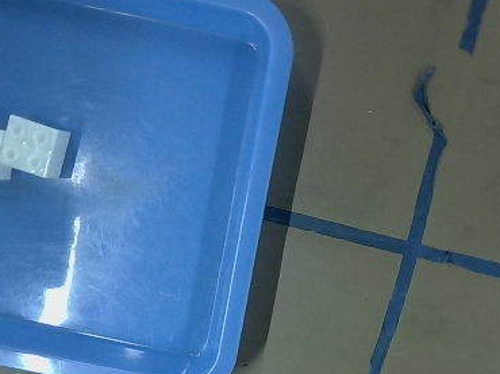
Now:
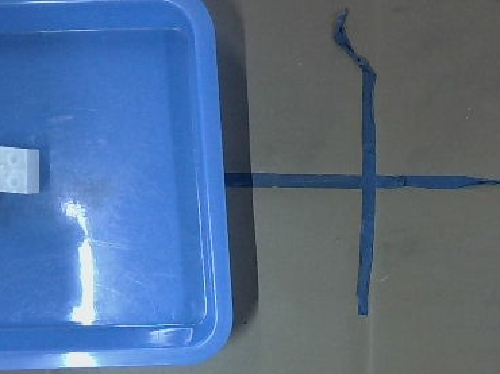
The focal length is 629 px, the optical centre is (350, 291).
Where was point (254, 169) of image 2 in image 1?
[295, 208]
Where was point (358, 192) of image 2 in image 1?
[398, 257]
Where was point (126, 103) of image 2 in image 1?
[176, 107]
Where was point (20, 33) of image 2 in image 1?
[81, 5]
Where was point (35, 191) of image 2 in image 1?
[55, 176]
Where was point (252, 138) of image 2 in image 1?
[301, 175]
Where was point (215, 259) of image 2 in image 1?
[233, 296]
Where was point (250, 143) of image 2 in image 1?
[298, 181]
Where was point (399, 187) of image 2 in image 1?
[442, 262]
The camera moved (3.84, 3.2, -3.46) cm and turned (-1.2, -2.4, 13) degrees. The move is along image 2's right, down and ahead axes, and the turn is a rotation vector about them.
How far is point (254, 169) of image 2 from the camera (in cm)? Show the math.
Match in image 1: (295, 208)
Lens distortion: small
Corrected for the turn = (295, 208) rotated by (1.2, 2.4, -13) degrees = (302, 207)
Disparity in x = 302 − 254 = 48 px
Pixels from centre = 302 − 350 = -48 px
Depth = (focal length × move right − pixels from centre × move ahead) / disparity = (629 × 3.84 − (-48) × (-3.46)) / 48 = (2415.36 − 166.08) / 48 = 2249.28 / 48 = 46.9 cm
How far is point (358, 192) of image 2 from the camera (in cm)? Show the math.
Match in image 1: (398, 257)
Lens distortion: small
Corrected for the turn = (398, 257) rotated by (1.2, 2.4, -13) degrees = (414, 231)
Disparity in x = 414 − 358 = 56 px
Pixels from centre = 414 − 350 = 64 px
Depth = (focal length × move right − pixels from centre × move ahead) / disparity = (629 × 3.84 − 64 × (-3.46)) / 56 = (2415.36 − (-221.44)) / 56 = 2636.8 / 56 = 47.1 cm
